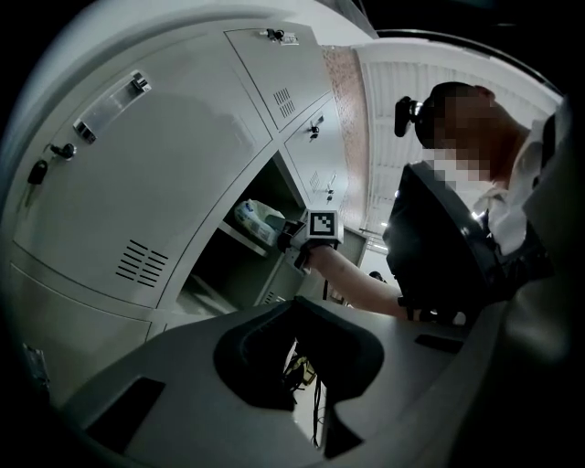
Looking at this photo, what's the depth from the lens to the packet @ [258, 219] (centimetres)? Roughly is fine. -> 34
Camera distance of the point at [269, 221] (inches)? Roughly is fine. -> 14
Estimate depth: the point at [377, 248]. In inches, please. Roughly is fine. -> 162
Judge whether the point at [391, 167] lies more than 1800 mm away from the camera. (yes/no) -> Yes.
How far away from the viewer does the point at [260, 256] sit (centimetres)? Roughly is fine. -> 48
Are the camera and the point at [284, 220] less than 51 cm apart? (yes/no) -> Yes.
